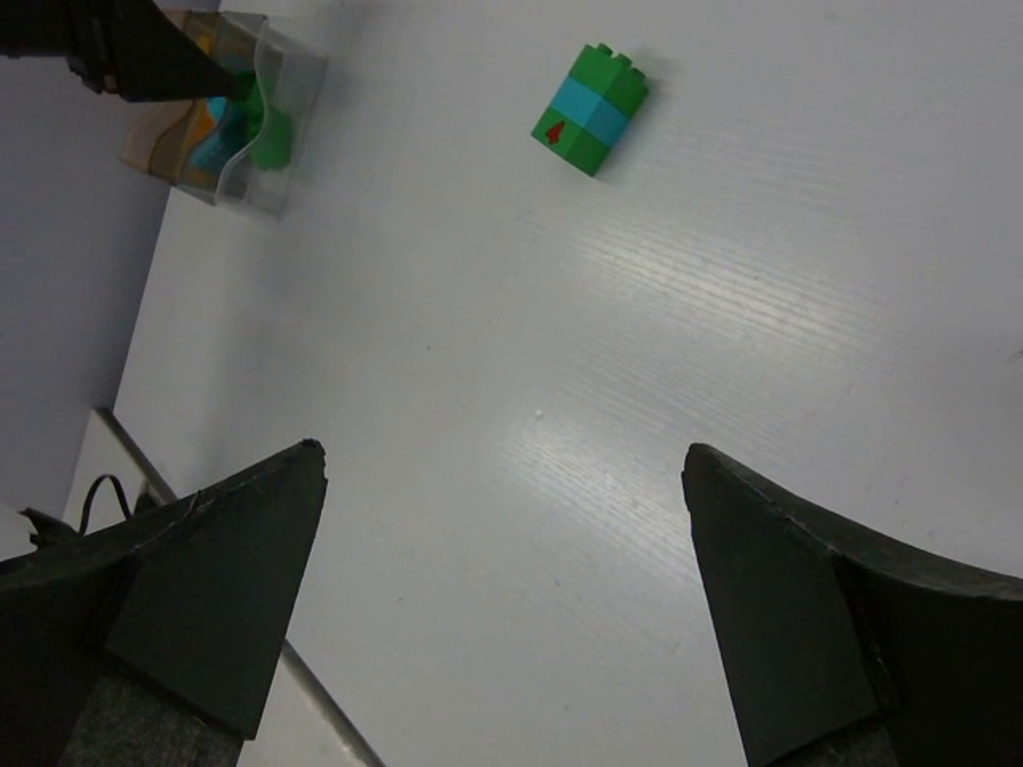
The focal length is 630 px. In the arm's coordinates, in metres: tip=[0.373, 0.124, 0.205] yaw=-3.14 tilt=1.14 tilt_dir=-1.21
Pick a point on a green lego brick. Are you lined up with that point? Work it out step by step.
Green lego brick: at (605, 72)
Spot straight below the gripper: (761, 463)
Gap right in the image ≈ -0.062 m
Gap up in the image ≈ 0.209 m
Image right, in the arm's axes = (cos(yaw), sin(yaw)) = (cos(-3.14), sin(-3.14)) = (-1.000, -0.002)
Image up, in the arm's axes = (-sin(yaw), cos(yaw)) = (0.002, -1.000)
Move = gap right × image right + gap up × image up = -0.062 × (-1.000, -0.002) + 0.209 × (0.002, -1.000) = (0.062, -0.209) m
Goal = tip + move = (0.373, 0.124) + (0.062, -0.209) = (0.435, -0.085) m
Length of the move = √(0.062² + (-0.209)²) = 0.218 m
Lined up (within 0.02 m)? 0.218 ≥ 0.02, so no
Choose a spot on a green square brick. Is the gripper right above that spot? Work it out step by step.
Green square brick: at (569, 143)
Spot straight below the gripper: (761, 463)
Gap right in the image ≈ -0.085 m
Gap up in the image ≈ 0.176 m
Image right, in the arm's axes = (cos(yaw), sin(yaw)) = (cos(-3.14), sin(-3.14)) = (-1.000, -0.002)
Image up, in the arm's axes = (-sin(yaw), cos(yaw)) = (0.002, -1.000)
Move = gap right × image right + gap up × image up = -0.085 × (-1.000, -0.002) + 0.176 × (0.002, -1.000) = (0.085, -0.176) m
Goal = tip + move = (0.373, 0.124) + (0.085, -0.176) = (0.458, -0.052) m
Length of the move = √(0.085² + (-0.176)²) = 0.195 m
Lined up (within 0.02 m)? 0.195 ≥ 0.02, so no
